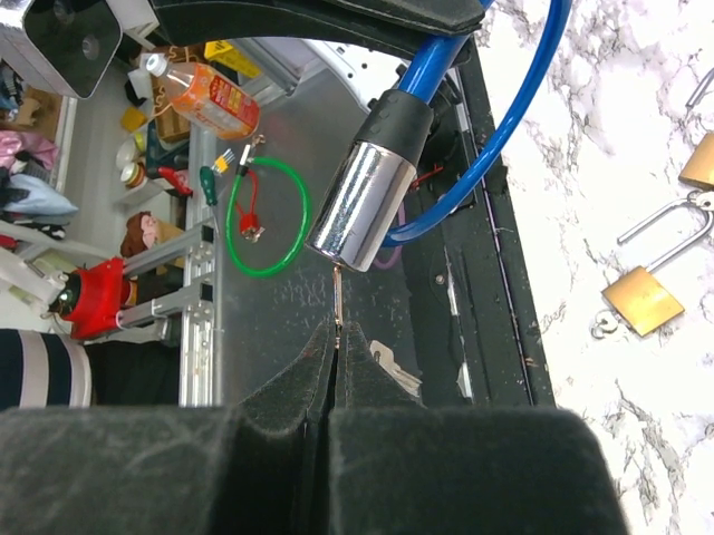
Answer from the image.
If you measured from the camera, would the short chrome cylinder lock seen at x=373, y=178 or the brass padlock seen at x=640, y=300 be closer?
short chrome cylinder lock
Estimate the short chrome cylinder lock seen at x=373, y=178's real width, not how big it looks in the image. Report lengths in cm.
2
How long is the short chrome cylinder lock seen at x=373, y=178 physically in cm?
6
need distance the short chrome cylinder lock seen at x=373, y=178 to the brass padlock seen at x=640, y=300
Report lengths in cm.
40
